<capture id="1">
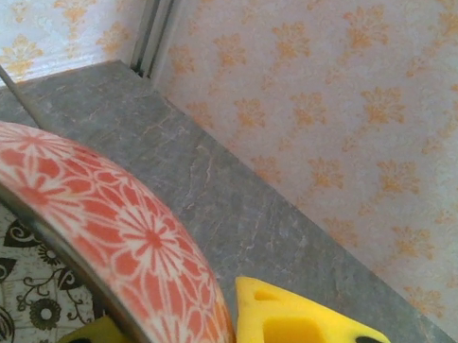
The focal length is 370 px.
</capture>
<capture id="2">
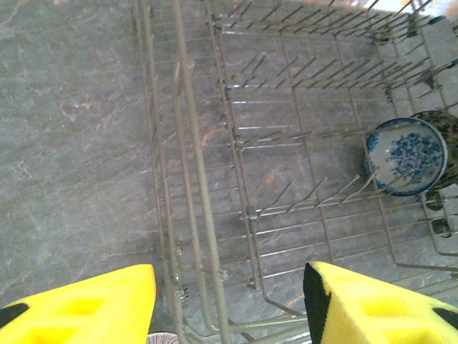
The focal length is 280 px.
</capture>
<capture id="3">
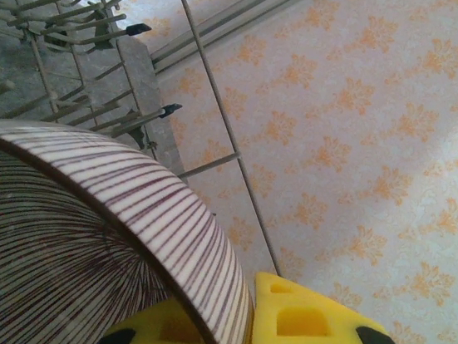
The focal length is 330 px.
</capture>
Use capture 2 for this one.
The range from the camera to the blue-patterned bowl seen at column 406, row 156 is 45 cm.
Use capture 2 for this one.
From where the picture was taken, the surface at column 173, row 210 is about 37 cm away.
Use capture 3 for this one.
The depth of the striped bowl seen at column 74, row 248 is 12 cm.
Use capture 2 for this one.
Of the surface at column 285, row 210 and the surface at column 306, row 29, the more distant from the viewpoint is the surface at column 306, row 29.
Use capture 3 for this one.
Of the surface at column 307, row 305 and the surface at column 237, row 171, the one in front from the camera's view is the surface at column 307, row 305.
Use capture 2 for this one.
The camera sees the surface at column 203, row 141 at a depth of 41 cm.
